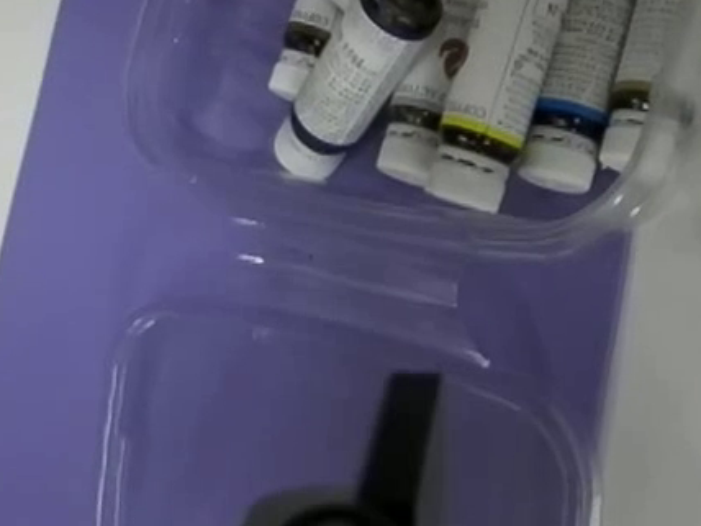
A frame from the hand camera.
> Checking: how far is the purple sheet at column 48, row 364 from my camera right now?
18.4 inches
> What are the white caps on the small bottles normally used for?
sealing the bottles closed
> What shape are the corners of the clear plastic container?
rounded
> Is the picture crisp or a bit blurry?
a bit blurry
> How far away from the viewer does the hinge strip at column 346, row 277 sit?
15.6 inches
